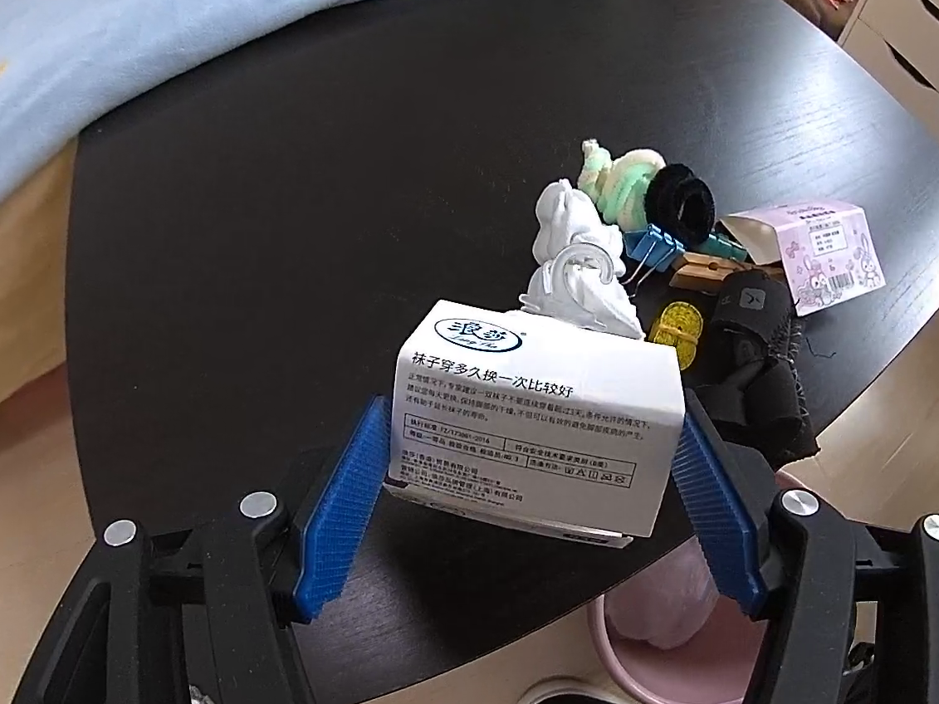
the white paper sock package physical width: 63 mm.
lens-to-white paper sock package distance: 106 mm.
